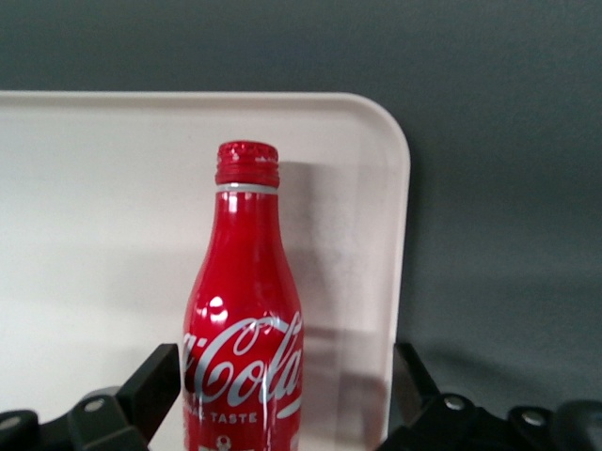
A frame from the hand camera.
Point to the coke bottle, then give the depth in millimeters. -> (243,310), 133 millimetres
For this image, determine the depth of the point at (78,297). -> Around 211 millimetres.
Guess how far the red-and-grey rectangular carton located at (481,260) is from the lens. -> Red-and-grey rectangular carton not found.
Estimate the distance from the camera to the tray located at (95,188). -> Around 212 millimetres.
